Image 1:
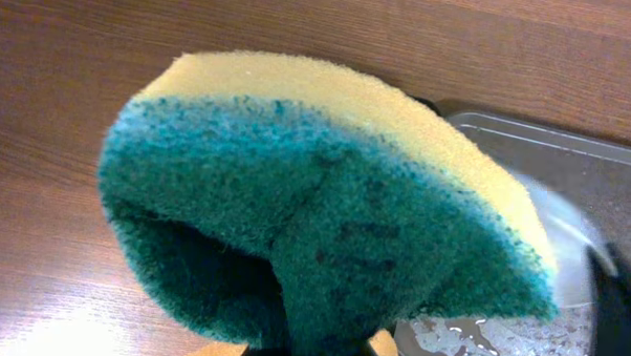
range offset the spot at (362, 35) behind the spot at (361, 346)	31.9 centimeters
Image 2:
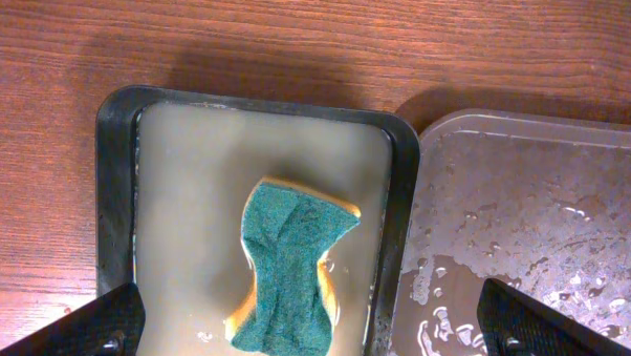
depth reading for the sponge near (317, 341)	22.5 centimeters
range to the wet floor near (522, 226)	25.2 centimeters
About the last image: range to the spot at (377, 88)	23.5 centimeters
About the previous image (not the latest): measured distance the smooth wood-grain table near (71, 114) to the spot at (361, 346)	41.8 centimeters
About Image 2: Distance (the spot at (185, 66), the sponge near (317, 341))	20.4 centimeters
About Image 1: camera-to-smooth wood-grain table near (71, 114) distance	36.4 centimeters
